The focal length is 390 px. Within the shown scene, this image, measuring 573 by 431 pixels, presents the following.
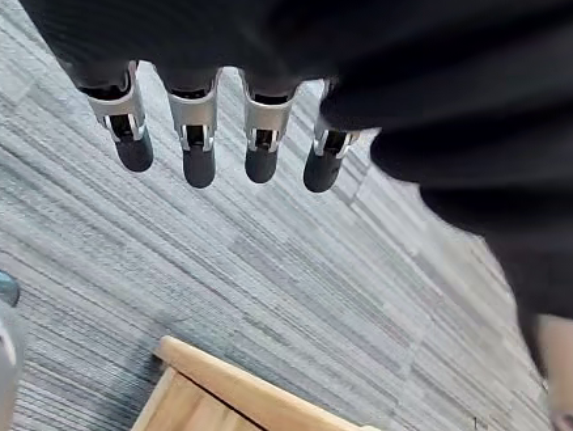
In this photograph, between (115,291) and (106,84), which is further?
(115,291)

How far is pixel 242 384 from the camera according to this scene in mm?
360

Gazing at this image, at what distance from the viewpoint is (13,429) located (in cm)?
45.4

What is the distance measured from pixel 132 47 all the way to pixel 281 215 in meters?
0.62

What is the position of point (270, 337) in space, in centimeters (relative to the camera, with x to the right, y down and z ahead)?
(-3.1, 21.4, 67.5)

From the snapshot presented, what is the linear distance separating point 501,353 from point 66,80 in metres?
1.19

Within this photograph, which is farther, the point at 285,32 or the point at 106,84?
the point at 106,84

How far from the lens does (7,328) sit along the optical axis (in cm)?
21.2

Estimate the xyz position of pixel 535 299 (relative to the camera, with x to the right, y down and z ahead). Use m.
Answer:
(0.054, 0.018, 0.088)

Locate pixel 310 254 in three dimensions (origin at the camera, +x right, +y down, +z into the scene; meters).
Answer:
(0.043, 0.075, 0.736)

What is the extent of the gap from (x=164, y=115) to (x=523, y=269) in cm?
58.0

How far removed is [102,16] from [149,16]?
1.0 cm

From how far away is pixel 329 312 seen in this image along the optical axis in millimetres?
754

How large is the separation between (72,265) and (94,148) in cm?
16.0

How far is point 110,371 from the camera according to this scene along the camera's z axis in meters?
0.52

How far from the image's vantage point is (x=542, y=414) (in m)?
1.23

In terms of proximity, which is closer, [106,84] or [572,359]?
[572,359]

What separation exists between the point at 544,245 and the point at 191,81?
115 mm

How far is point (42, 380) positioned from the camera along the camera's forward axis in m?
0.47

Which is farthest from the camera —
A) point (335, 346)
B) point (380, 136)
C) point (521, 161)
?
point (335, 346)

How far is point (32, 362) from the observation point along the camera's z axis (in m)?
0.47

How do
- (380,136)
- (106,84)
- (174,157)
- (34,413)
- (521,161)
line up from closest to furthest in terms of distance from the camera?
(521,161)
(380,136)
(106,84)
(34,413)
(174,157)

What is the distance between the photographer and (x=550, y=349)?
9.4 cm
